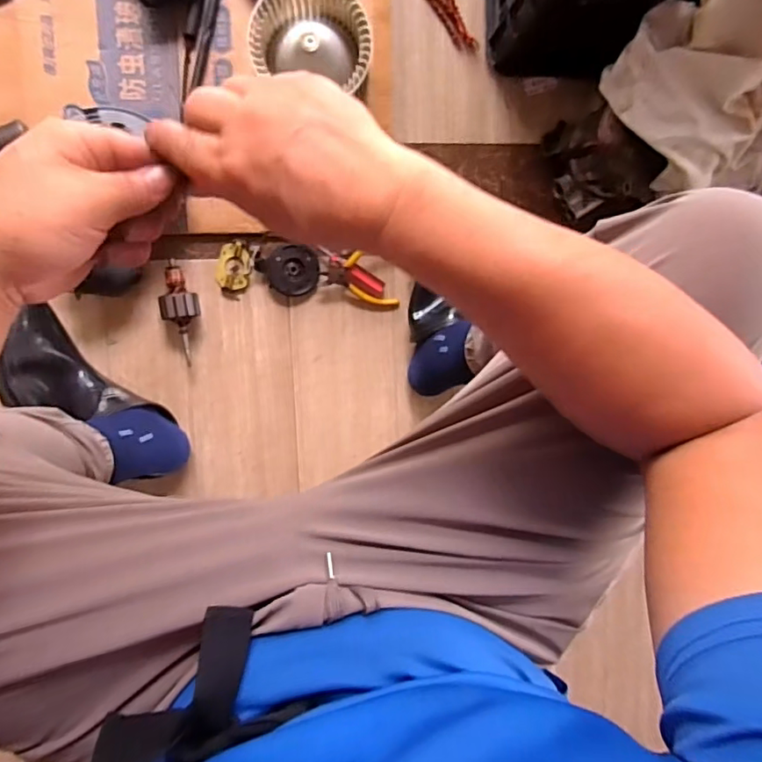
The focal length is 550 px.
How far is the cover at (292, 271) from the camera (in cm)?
74.8
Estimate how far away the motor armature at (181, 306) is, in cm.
72.1
